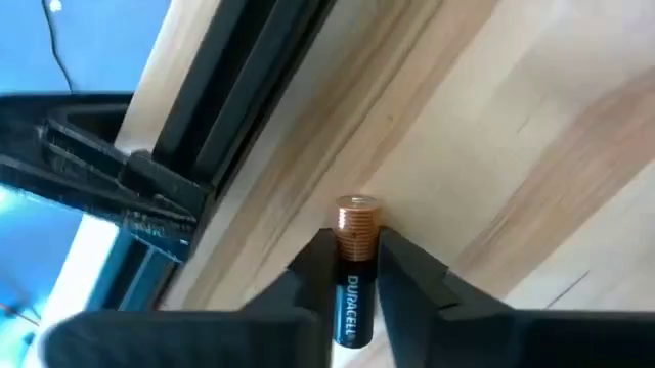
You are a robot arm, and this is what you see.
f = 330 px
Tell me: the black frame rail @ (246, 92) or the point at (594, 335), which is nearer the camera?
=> The point at (594, 335)
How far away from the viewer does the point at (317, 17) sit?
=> 8.7 centimeters
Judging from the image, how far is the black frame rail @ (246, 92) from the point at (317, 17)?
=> 2.7 centimeters
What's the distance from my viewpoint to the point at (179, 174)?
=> 9.2 centimeters
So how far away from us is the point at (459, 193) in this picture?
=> 9.3 centimeters
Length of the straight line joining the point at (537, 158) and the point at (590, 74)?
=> 2.3 centimeters
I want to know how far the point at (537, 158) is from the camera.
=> 8.7 centimeters
